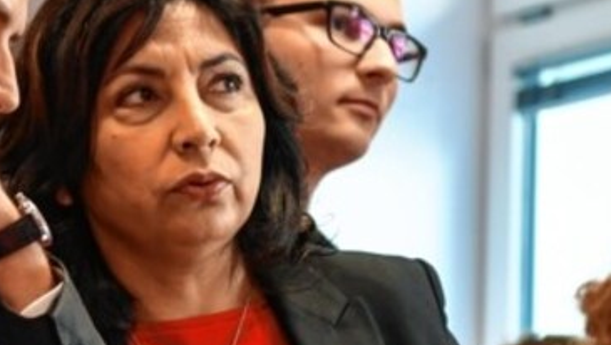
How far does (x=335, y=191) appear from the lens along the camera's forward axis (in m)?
5.22

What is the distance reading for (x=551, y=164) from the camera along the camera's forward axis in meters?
5.50

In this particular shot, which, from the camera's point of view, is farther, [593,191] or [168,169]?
[593,191]

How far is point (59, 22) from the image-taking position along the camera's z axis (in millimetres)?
2443

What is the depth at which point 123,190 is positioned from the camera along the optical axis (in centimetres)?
237

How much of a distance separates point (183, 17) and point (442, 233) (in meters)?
3.08

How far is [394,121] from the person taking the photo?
5.37 metres

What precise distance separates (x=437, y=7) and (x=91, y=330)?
341 cm

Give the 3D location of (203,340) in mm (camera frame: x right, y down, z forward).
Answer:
(-106, 175, 2393)

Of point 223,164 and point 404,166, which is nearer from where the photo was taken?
point 223,164

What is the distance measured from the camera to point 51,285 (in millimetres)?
2157

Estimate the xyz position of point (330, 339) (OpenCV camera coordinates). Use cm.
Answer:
(3, 17, 241)

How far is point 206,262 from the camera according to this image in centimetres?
242

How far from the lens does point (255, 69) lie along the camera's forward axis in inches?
98.3

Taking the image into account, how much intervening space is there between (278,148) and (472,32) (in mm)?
3077

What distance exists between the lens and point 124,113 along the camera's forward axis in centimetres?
240

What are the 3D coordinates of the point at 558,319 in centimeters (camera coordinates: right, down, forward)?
(59, 34, 541)

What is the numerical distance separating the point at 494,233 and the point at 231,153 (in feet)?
10.4

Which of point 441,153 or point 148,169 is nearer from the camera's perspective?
point 148,169

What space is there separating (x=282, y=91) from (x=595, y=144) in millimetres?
2932

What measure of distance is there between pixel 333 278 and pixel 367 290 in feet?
0.13
